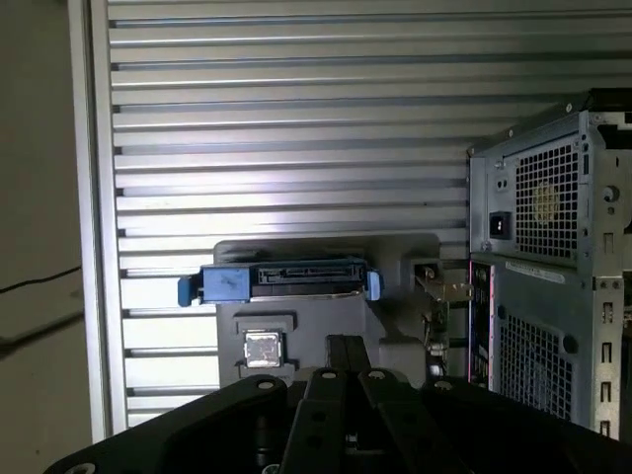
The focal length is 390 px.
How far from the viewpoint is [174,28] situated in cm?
36.6

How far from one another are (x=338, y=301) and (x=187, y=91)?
0.809ft

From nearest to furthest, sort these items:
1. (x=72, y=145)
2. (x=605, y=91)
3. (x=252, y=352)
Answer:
(x=605, y=91) → (x=252, y=352) → (x=72, y=145)

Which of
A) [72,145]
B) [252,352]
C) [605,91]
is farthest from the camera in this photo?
[72,145]

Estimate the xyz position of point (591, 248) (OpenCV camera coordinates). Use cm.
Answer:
(15.0, 0.4, 21.1)

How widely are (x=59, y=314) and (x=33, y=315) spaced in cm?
8.3

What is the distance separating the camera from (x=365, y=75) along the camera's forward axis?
1.212 ft

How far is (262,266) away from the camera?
9.11 inches

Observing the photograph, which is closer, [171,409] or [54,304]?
[171,409]

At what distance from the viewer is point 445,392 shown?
4.43 inches

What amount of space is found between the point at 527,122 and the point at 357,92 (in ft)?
0.525

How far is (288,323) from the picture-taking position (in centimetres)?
36.4

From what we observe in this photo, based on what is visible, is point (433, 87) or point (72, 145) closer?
point (433, 87)

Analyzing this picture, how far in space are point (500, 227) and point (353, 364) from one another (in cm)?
25.6

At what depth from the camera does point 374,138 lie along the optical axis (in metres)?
0.373

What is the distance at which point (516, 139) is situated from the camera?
0.288 m

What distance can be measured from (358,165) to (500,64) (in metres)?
0.165

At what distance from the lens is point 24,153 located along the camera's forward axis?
1.164 m

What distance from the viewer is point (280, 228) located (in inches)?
14.83

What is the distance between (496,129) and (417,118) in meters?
0.077

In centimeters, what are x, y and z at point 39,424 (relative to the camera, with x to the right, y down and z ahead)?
(-86.3, 56.9, 120.4)

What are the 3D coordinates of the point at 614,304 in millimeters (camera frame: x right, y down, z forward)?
(162, 34, 210)

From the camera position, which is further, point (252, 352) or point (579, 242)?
point (252, 352)
